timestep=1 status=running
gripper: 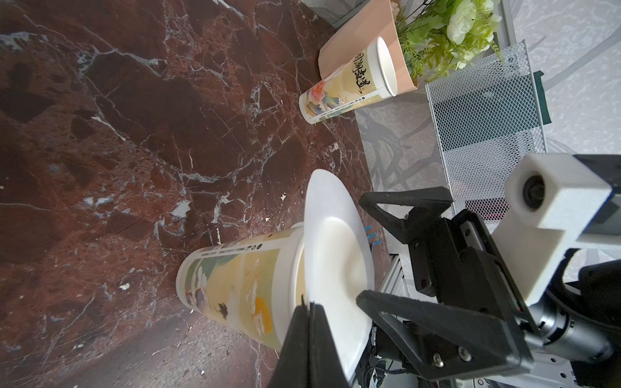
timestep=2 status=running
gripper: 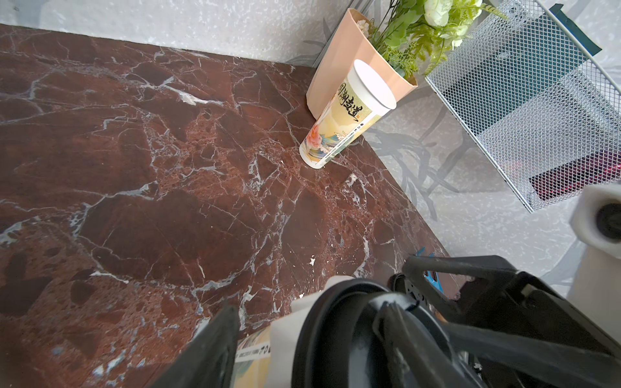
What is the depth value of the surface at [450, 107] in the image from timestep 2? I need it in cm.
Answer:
about 46 cm
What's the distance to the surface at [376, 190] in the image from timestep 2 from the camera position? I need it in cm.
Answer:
about 53 cm
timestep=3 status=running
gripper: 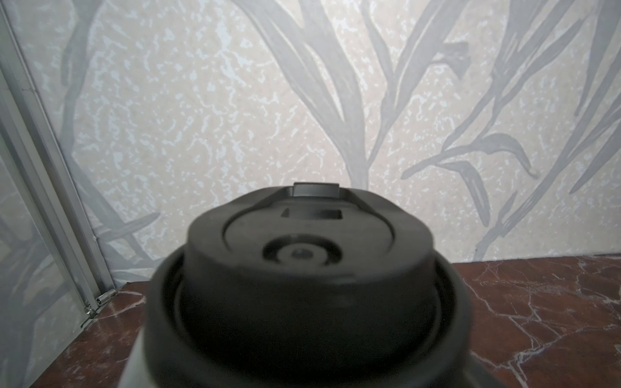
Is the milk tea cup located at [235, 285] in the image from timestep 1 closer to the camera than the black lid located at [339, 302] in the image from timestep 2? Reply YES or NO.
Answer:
NO
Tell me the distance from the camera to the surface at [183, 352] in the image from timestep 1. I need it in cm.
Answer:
about 21 cm
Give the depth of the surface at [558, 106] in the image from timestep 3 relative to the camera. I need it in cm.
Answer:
about 30 cm
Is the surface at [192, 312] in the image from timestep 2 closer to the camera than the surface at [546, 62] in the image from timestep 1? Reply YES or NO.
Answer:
YES
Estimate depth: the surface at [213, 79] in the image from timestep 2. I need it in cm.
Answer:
about 38 cm
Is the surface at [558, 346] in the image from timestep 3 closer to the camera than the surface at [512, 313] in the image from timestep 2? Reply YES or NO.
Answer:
NO
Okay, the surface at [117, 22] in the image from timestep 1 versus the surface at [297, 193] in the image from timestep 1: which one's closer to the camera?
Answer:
the surface at [117, 22] in the image from timestep 1
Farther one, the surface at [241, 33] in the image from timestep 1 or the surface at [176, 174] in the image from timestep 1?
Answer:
the surface at [241, 33] in the image from timestep 1
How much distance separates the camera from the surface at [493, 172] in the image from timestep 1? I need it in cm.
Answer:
about 51 cm
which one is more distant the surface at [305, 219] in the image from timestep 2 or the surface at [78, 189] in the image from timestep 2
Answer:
the surface at [305, 219] in the image from timestep 2
